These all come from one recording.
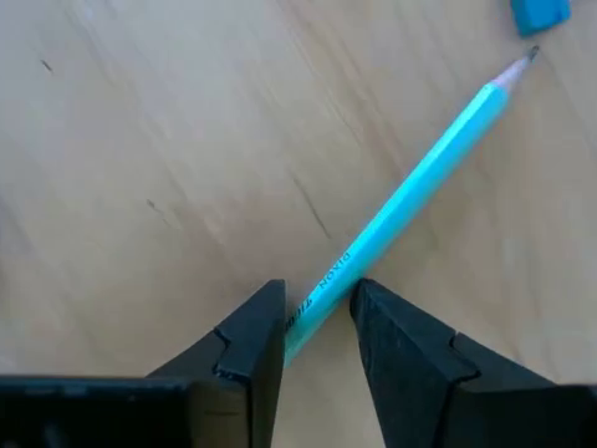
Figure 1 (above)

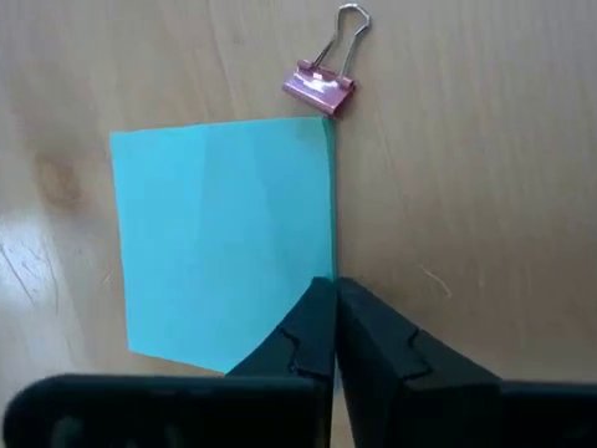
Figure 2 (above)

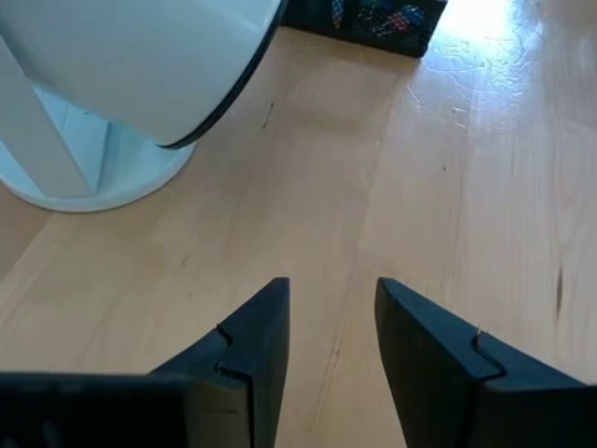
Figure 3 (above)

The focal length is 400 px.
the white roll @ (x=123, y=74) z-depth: 13 centimetres
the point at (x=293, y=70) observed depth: 25 centimetres
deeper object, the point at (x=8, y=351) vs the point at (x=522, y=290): the point at (x=522, y=290)
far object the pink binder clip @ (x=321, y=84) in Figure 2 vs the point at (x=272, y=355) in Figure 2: the pink binder clip @ (x=321, y=84) in Figure 2
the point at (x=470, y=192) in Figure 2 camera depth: 9 centimetres
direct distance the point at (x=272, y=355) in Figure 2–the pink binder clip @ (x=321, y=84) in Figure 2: 7 centimetres
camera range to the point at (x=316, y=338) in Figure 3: 17 centimetres
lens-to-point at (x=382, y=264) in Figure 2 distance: 10 centimetres
